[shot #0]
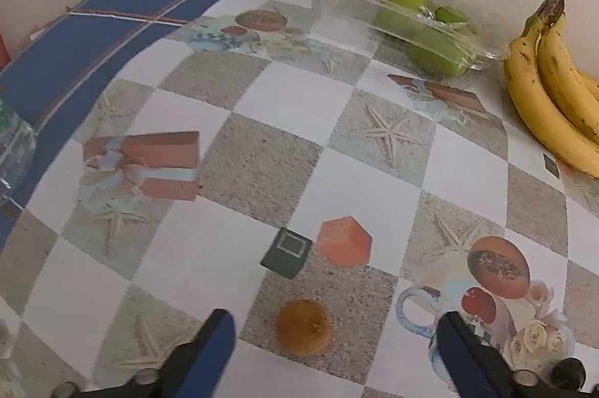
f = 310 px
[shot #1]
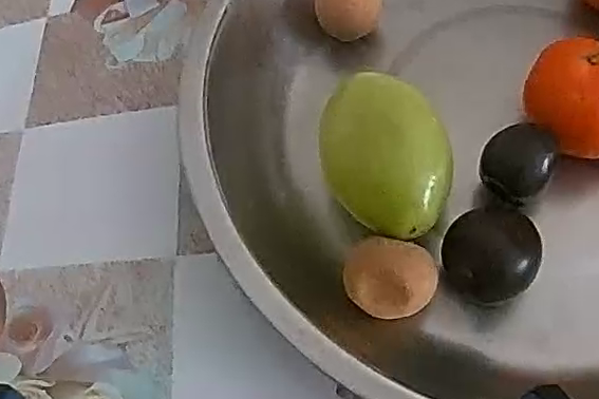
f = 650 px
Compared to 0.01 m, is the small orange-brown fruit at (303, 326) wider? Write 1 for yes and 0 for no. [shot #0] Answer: 1
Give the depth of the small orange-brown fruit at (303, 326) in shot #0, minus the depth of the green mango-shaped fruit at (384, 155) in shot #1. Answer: -0.045 m.
